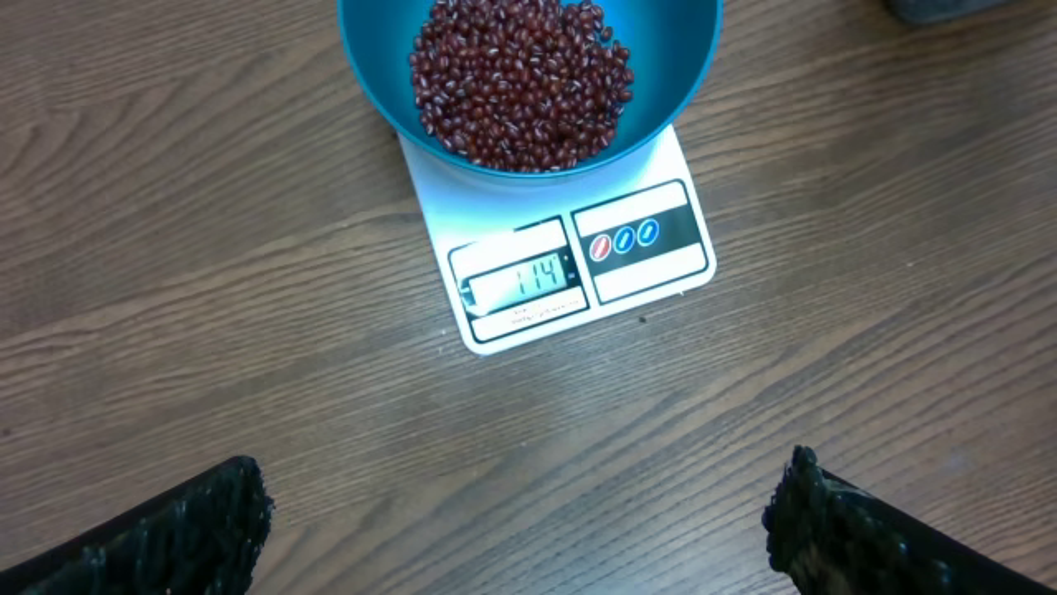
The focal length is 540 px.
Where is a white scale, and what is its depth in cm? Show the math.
Position in the image: (570, 248)
Opposite edges: (435, 249), (689, 171)
Span in pixels = sqrt((689 - 435)**2 + (249 - 171)**2) = 266 px
True span ~ 15.1 cm
Distance from the camera = focal length * true span / span in pixels = 540 * 15.1 / 266 = 30.7 cm
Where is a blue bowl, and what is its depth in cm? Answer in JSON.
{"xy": [666, 30], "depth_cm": 26.9}
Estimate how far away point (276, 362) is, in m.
0.313
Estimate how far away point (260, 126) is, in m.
0.328
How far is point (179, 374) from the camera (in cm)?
31.1
